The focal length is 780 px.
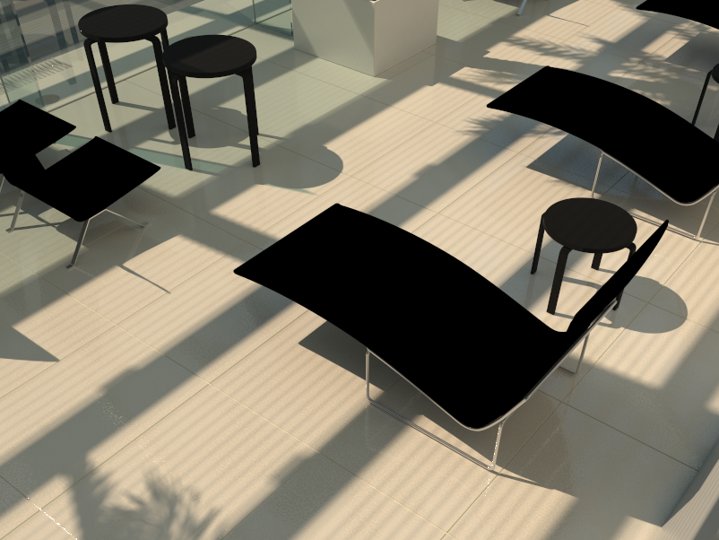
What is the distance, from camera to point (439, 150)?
260 inches

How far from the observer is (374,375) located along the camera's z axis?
4482mm

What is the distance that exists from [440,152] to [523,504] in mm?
3526

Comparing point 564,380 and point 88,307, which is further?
point 88,307

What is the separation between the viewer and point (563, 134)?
682cm

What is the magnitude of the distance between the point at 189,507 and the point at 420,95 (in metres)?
4.75

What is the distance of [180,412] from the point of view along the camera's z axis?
14.0ft

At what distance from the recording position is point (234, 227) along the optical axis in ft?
18.7

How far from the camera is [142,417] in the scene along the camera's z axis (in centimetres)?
422

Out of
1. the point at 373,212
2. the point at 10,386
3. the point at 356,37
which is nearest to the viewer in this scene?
the point at 10,386

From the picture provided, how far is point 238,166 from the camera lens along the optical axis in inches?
251

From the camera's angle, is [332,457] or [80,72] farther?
[80,72]

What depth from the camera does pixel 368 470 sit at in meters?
3.91

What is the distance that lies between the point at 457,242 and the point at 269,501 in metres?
2.50

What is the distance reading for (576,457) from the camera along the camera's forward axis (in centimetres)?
397

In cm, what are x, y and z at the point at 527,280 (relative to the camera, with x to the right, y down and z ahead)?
(111, 7, 521)

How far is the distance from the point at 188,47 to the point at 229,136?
2.64 feet

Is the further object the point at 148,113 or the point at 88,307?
the point at 148,113

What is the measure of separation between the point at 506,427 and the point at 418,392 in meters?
0.54

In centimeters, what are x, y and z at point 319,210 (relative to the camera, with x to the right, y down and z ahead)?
(-29, -42, 588)

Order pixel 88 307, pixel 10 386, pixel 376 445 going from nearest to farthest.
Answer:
pixel 376 445 < pixel 10 386 < pixel 88 307

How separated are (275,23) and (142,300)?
437 cm

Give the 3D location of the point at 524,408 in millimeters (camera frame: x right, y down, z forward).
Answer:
(919, 761, 4266)
